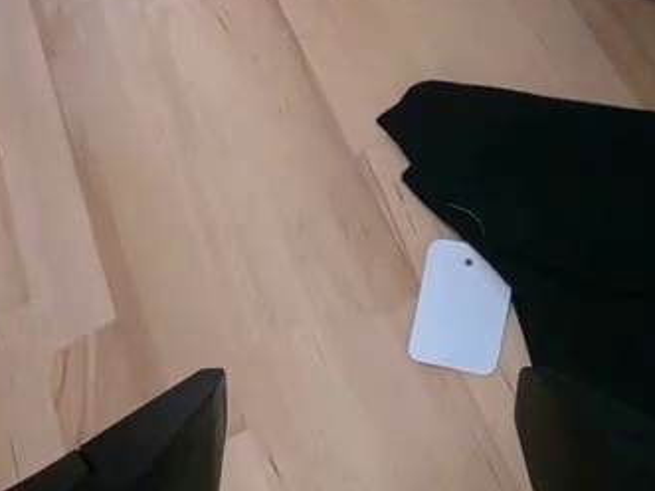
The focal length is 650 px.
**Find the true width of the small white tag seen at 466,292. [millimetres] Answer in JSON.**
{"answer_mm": 35}

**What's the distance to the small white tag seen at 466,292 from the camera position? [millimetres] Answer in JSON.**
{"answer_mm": 262}

